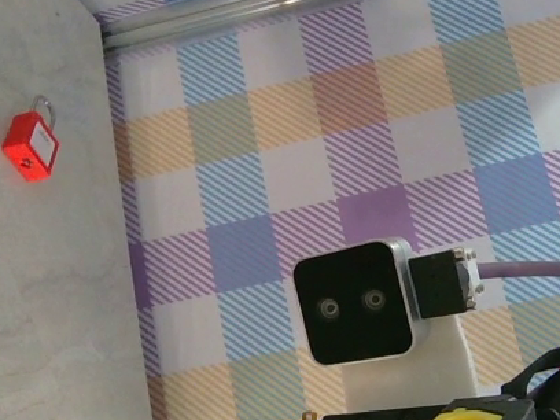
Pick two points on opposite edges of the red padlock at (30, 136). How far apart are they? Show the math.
Real size ≈ 4.2 cm
Edge pixels: (10, 130), (58, 145)
Size in pixels = √((58 − 10)² + (145 − 130)²) = 50 px
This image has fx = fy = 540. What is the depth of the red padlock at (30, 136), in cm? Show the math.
Distance = focal length × real size / size in pixels = 540 × 4.2 / 50 = 45.4 cm
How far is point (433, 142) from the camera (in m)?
0.69
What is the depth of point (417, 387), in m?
0.19
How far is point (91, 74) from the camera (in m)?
0.63
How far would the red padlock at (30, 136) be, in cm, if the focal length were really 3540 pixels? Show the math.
Distance = focal length × real size / size in pixels = 3540 × 4.2 / 50 = 297.4 cm
